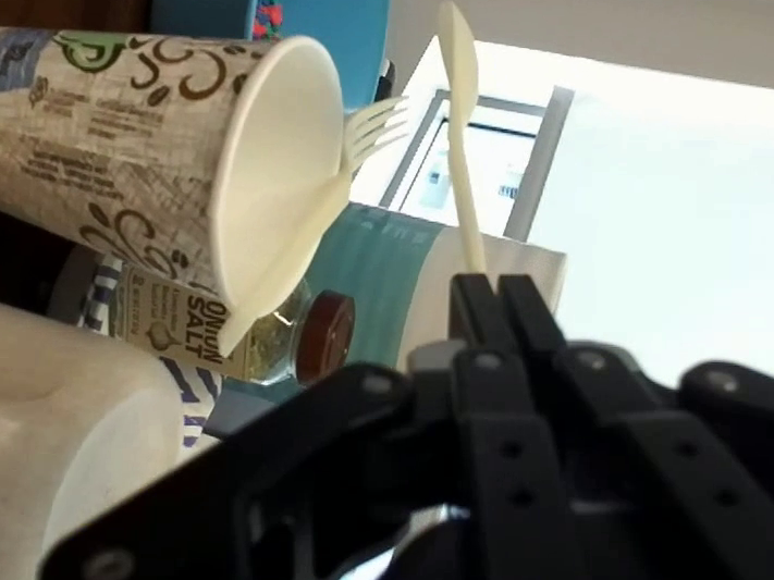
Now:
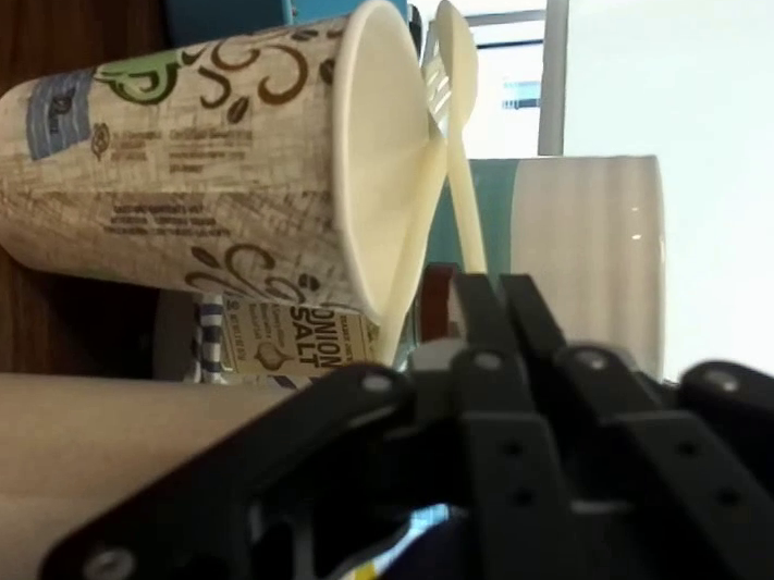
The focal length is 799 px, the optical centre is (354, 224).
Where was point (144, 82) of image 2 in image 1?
[91, 52]
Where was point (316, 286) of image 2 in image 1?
[185, 264]
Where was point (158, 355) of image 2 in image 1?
[52, 303]
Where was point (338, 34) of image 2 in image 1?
[259, 56]
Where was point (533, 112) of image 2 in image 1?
[511, 201]
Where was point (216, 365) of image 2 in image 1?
[97, 323]
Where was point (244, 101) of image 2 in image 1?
[165, 90]
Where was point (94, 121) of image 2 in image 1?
[38, 73]
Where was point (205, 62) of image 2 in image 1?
[146, 50]
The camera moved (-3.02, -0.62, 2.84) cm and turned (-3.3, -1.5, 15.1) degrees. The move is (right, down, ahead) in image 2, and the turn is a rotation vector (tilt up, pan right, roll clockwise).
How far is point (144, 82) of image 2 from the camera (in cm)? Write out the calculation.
Same point in image 1: (91, 52)
Lens distortion: small
Without the rotation = (91, 52) rotated by (3.3, 1.5, -15.1) degrees = (69, 78)
Parallax in x = 69 - 144 = -75 px
Pixels from centre = 69 - 354 = -285 px
Depth = (focal length * move right - pixels from centre * move ahead) / parallax = (799 * (-3.02) - (-285) * 2.84) / (-75) = (-2412.98 - (-809.4)) / (-75) = -1603.58 / (-75) = 21.4 cm
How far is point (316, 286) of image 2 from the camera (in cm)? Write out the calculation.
Same point in image 1: (185, 264)
Lens distortion: small
Without the rotation = (185, 264) rotated by (3.3, 1.5, -15.1) degrees = (217, 258)
Parallax in x = 217 - 316 = -99 px
Pixels from centre = 217 - 354 = -137 px
Depth = (focal length * move right - pixels from centre * move ahead) / parallax = (799 * (-3.02) - (-137) * 2.84) / (-99) = (-2412.98 - (-389.08)) / (-99) = -2023.9 / (-99) = 20.4 cm
